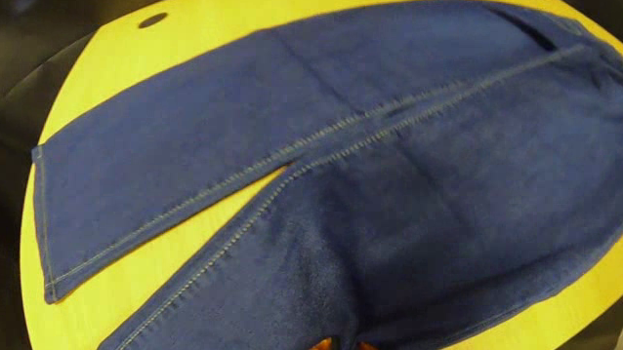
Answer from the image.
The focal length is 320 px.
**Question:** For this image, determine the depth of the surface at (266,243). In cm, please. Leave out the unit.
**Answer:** 17.5

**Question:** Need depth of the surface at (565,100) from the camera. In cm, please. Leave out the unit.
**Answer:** 22.7

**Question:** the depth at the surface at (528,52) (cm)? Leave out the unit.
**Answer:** 28.4

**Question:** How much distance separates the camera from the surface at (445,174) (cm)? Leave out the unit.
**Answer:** 19.1

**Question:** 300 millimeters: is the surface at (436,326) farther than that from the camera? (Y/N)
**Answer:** N

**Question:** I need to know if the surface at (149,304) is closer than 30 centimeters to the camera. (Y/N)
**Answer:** Y

